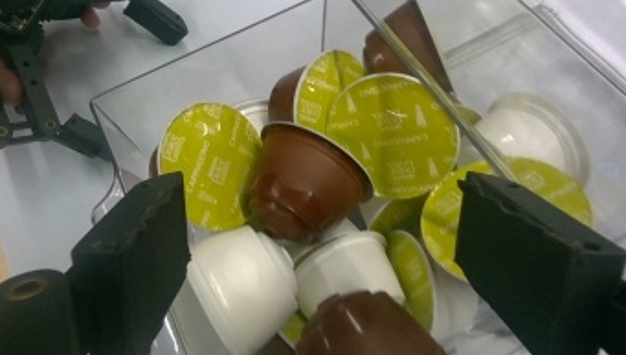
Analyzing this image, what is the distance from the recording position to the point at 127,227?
0.222 feet

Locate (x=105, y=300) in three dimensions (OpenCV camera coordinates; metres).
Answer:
(-0.034, 0.020, 0.063)

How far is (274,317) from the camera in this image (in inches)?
5.47

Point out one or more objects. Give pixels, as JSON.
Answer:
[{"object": "clear box", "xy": [413, 63]}]

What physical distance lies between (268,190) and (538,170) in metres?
0.10

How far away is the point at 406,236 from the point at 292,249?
0.165ft

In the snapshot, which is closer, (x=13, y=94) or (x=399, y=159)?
(x=399, y=159)

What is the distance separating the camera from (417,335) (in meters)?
0.12

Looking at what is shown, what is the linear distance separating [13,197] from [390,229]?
0.22m

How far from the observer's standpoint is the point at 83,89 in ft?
0.88

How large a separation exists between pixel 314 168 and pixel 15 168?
212mm

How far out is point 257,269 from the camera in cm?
13.7

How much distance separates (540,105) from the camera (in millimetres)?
168

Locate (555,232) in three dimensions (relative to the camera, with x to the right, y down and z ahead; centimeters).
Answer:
(4.2, 0.9, 7.1)

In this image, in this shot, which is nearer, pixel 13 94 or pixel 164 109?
pixel 164 109

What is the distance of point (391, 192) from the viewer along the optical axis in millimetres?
172

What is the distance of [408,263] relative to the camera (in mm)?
176

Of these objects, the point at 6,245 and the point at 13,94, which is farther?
the point at 6,245
